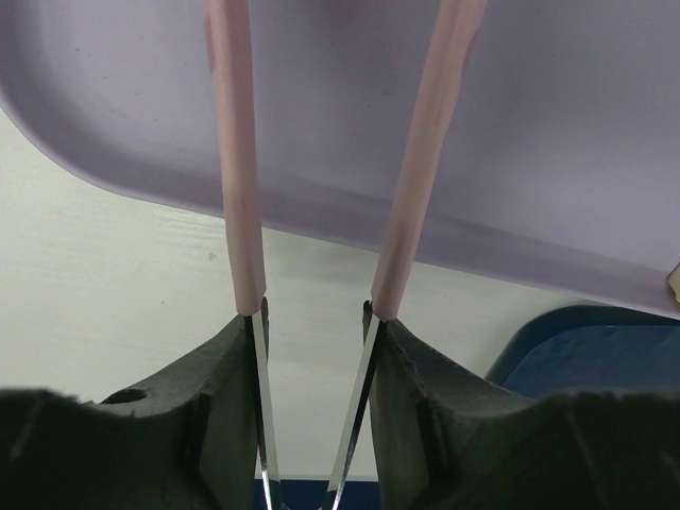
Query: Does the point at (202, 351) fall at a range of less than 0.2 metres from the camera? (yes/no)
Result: Yes.
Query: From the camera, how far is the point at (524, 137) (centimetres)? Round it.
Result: 13 centimetres.
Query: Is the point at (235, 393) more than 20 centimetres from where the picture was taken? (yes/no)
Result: No.
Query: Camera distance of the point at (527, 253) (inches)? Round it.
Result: 6 inches.
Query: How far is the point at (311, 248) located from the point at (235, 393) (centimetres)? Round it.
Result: 7 centimetres.
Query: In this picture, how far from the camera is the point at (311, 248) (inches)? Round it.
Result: 6 inches.
